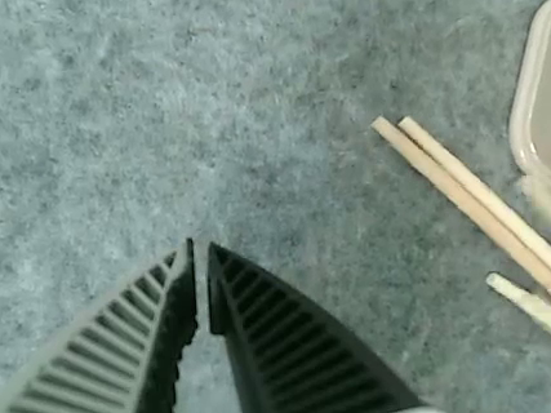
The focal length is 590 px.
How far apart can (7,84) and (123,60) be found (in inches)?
1.18

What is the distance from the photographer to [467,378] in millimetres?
178

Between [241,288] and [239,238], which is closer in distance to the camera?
[241,288]

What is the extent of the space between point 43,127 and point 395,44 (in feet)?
0.332

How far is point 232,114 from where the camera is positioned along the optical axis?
0.160 metres

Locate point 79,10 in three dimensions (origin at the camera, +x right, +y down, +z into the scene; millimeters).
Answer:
(-51, -51, 150)

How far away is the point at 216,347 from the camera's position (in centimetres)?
16.0

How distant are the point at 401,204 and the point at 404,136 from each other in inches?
0.78

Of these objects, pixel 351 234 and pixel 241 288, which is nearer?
pixel 241 288

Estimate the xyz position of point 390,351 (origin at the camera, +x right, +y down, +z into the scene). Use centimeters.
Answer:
(3.3, 4.2, 17.2)

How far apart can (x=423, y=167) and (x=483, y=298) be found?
1.72 inches

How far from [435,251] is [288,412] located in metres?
0.103

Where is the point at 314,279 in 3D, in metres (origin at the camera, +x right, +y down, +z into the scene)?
(0.011, 0.021, 0.167)

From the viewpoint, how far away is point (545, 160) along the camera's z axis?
0.579 feet

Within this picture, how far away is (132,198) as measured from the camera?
15.4cm

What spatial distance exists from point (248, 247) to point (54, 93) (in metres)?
0.066

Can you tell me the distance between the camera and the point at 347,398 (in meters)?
0.087

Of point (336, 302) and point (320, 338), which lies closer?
point (320, 338)

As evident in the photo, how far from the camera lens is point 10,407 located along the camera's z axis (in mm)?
84

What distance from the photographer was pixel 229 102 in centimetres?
16.0

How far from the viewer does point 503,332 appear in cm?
18.0
